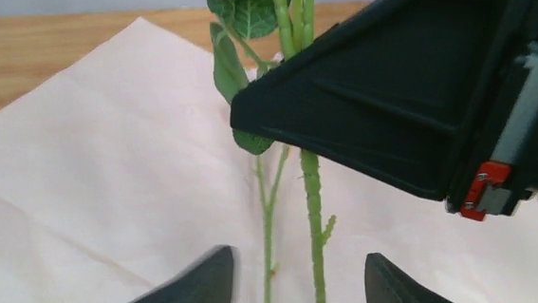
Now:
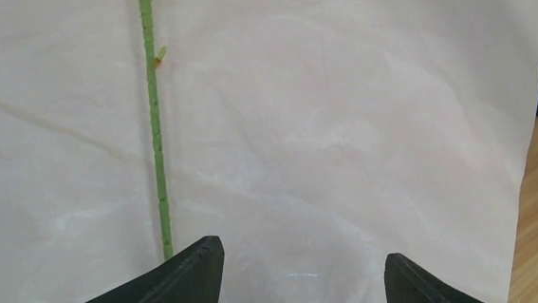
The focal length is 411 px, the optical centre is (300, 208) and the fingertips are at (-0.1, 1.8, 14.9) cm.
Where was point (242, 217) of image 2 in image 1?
out of view
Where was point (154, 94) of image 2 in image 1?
[267, 297]
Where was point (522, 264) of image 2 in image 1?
out of view
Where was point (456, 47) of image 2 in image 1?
[490, 264]
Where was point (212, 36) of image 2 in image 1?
[310, 251]
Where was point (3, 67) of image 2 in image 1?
[167, 266]
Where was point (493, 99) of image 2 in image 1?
out of view
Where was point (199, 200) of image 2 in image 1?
out of view
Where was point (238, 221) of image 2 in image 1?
out of view
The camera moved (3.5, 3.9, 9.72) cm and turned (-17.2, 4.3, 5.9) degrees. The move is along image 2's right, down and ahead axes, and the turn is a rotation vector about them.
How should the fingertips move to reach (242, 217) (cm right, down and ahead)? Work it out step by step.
Same point in image 1: out of view, so can't triangulate
Depth by eye ≈ 23.7 cm
Right of the camera = (x − centre x) × depth / focal length = (242 − 300) × 23.7 / 411 = -3.3 cm
Down from the camera = (y − centre y) × depth / focal length = (217 − 208) × 23.7 / 411 = 0.5 cm
From the fingertips = (right, down, depth) − fingertips = (-3.3, 0.5, 23.7) − (-0.1, 1.8, 14.9) = (-3.2, -1.3, 8.8) cm
If I closed now, would that point be between the fingertips? no
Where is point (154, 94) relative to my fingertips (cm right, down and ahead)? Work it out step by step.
Same point in image 1: (267, 297)
Lens distortion: small
With the camera's turn undone = (267, 297) rotated by (17.2, -4.3, -5.9) degrees = (239, 177)
Shift in x = 239 − 154 = 85 px
Pixels from centre = 239 − 300 = -61 px
Depth = (focal length × move right − pixels from centre × move ahead) / shift = (411 × 3.5 − (-61) × 9.72) / 85 = (1438.5 − (-592.92)) / 85 = 2031.42 / 85 = 23.9 cm
Right of the camera = (x − centre x) × depth / focal length = (154 − 300) × 23.9 / 411 = -8.5 cm
Down from the camera = (y − centre y) × depth / focal length = (94 − 208) × 23.9 / 411 = -6.6 cm
From the fingertips = (right, down, depth) − fingertips = (-8.5, -6.6, 23.9) − (-0.1, 1.8, 14.9) = (-8.4, -8.4, 9.0) cm
If I closed now, would that point be between the fingertips? no
